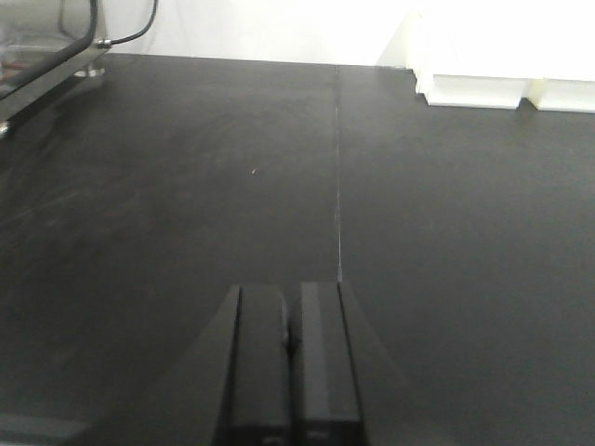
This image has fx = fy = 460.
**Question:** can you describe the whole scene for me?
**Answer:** a dark, smooth surface fills most of the view, with a thin seam running down it. white plastic-looking objects sit at the far right, and there's a metal frame with a dark tube or cable at the upper left. two dark gripper fingers stick up from the bottom of the picture.

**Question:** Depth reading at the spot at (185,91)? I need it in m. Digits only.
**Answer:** 0.710

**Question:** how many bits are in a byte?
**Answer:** eight bits

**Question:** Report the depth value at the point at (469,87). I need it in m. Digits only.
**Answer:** 0.664

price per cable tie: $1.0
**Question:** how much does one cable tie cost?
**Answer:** $1.0

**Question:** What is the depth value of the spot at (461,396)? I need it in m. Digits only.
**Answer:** 0.270

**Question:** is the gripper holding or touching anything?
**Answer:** it doesn't look like it's holding anything.

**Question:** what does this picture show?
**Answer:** it shows a mostly bare black surface seen from just behind a dark two-fingered gripper, with some white and metal things along the far edge.

